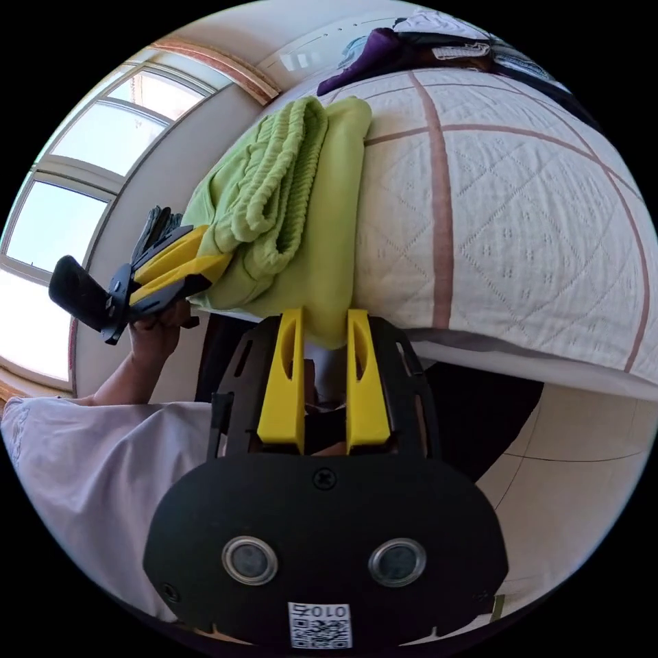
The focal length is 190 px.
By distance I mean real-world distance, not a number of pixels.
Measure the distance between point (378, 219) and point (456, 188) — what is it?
0.058 m

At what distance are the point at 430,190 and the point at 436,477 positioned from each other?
0.491 ft

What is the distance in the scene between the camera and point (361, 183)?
0.401 feet

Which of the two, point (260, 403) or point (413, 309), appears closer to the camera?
point (260, 403)

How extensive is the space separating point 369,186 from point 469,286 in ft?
0.336

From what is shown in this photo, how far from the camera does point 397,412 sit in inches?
2.63

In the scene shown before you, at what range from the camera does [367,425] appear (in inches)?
2.51

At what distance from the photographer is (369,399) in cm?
7.2

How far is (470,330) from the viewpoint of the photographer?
10.5 centimetres

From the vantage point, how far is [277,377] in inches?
3.09

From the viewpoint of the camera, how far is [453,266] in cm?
9.5

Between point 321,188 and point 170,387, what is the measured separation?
163.2 cm

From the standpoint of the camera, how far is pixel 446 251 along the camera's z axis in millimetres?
94

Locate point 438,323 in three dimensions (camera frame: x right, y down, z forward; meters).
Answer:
(0.075, -0.009, 0.118)

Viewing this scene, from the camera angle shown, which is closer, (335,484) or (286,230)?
(335,484)

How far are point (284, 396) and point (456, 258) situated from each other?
118 mm

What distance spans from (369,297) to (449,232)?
0.071m

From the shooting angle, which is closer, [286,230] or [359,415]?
[359,415]

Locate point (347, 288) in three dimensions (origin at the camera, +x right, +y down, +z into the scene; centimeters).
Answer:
(1.3, -3.3, 12.8)

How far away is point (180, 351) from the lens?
3.784 feet

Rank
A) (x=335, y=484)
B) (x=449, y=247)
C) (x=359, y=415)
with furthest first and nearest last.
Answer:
(x=449, y=247) → (x=359, y=415) → (x=335, y=484)

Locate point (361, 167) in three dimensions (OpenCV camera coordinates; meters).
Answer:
(0.026, -0.134, 0.115)

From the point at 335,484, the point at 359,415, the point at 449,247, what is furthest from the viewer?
the point at 449,247
